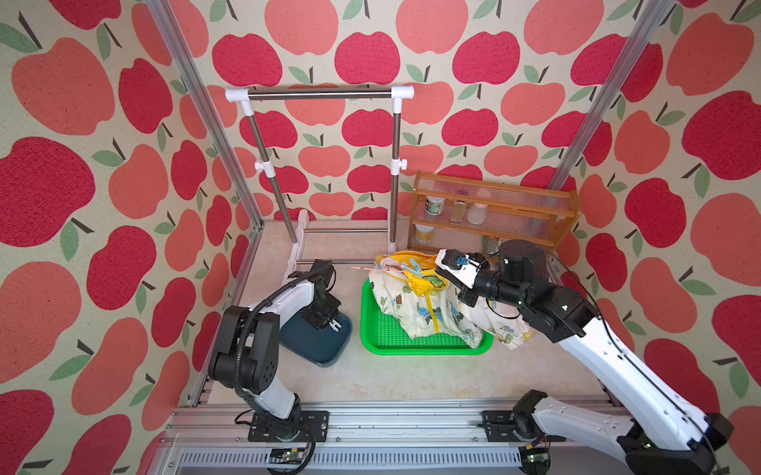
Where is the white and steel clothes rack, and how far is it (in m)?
(263, 165), 0.820 m
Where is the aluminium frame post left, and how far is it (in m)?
(234, 166), 1.038 m
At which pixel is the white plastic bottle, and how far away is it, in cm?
(477, 212), 100.8 cm
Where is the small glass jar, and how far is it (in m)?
(458, 206), 0.970 m
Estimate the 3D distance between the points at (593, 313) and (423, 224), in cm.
62.1
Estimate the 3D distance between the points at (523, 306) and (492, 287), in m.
0.07
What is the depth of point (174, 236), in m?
0.76
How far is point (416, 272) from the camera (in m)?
0.69
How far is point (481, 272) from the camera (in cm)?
57.2
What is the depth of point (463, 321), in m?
0.73
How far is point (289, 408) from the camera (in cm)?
64.2
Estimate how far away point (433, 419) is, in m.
0.78
